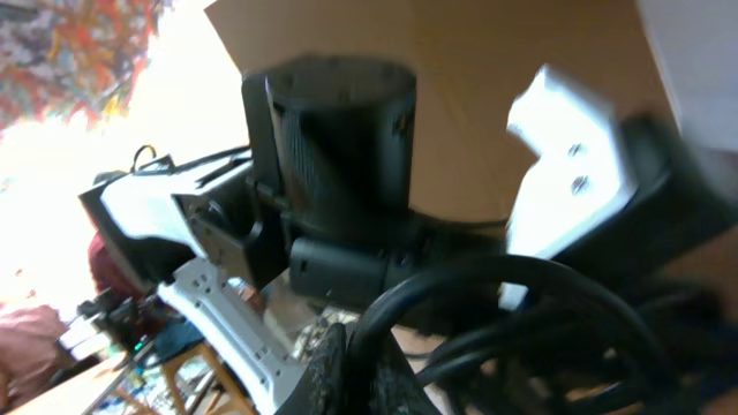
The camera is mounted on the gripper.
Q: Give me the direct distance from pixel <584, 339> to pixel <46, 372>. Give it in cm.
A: Around 209.9 centimetres
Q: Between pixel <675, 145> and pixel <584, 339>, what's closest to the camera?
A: Pixel <675, 145>
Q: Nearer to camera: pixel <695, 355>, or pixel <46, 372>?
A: Pixel <695, 355>
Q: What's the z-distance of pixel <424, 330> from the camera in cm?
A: Around 16.1 centimetres
